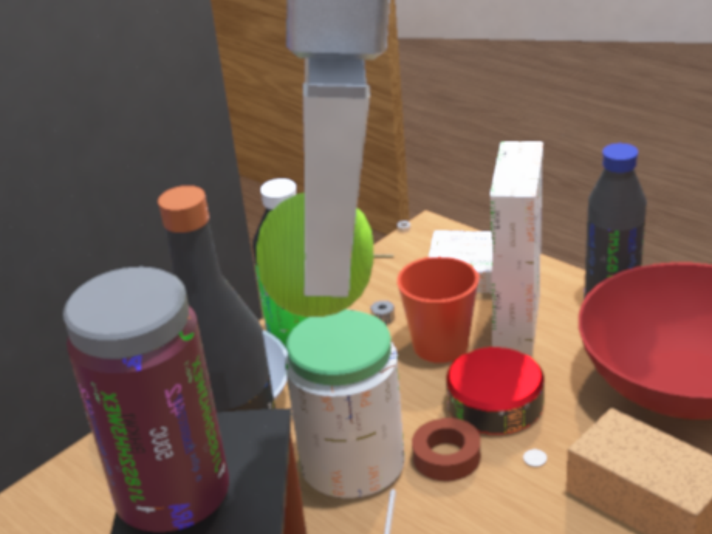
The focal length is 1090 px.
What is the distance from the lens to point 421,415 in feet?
3.155

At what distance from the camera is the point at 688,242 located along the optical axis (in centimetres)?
271.6

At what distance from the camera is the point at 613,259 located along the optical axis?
3.341ft

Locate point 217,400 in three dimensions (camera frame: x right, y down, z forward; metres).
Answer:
(-0.096, 0.092, 0.753)

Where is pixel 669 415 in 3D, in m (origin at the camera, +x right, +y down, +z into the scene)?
(0.259, 0.123, 0.908)

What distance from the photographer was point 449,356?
39.99 inches

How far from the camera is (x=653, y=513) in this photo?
81.1 cm

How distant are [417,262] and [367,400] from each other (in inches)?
9.03

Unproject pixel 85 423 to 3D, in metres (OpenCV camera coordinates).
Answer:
(-0.360, 0.209, 1.440)

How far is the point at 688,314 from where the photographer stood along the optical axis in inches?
39.99

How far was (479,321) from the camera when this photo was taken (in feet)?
3.509

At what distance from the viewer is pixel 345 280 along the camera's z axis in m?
0.511

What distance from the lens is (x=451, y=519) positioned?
0.857m
